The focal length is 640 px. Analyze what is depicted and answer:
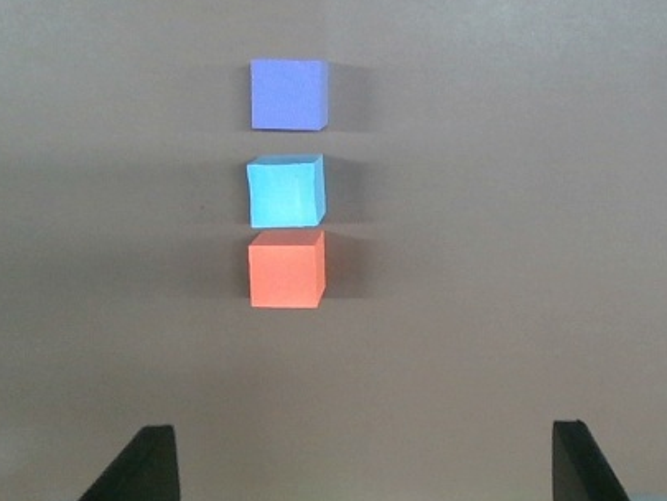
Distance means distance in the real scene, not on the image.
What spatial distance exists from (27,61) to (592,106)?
552mm

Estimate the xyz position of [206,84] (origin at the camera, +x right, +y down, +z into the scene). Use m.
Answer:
(-0.123, -0.162, 0.628)

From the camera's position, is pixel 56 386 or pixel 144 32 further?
pixel 56 386

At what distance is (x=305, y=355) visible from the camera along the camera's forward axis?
69.8cm

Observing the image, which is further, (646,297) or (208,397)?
(208,397)

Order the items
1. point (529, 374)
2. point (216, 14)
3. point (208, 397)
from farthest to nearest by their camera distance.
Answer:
point (208, 397) > point (529, 374) > point (216, 14)

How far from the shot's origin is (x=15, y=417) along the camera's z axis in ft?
2.497

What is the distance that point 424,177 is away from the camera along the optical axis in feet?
2.057

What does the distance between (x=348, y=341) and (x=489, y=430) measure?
0.606ft

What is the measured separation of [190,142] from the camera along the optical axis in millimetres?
647

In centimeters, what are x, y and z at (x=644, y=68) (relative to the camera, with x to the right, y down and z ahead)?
(29.7, -17.4, 56.8)

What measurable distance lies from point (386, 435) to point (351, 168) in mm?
298

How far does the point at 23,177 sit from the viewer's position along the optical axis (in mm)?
678

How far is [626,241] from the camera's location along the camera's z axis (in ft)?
2.027

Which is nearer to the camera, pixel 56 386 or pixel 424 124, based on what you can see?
pixel 424 124

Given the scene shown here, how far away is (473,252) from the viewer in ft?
2.108

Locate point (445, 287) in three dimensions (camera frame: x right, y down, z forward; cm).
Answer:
(11.6, 3.8, 65.7)

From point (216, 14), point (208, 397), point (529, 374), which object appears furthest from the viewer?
point (208, 397)

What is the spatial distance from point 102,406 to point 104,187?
9.70 inches

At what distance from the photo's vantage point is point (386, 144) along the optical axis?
62.2 centimetres

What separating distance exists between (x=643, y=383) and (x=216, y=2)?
58.4 cm

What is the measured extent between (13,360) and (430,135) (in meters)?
0.510

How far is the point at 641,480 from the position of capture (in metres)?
0.692
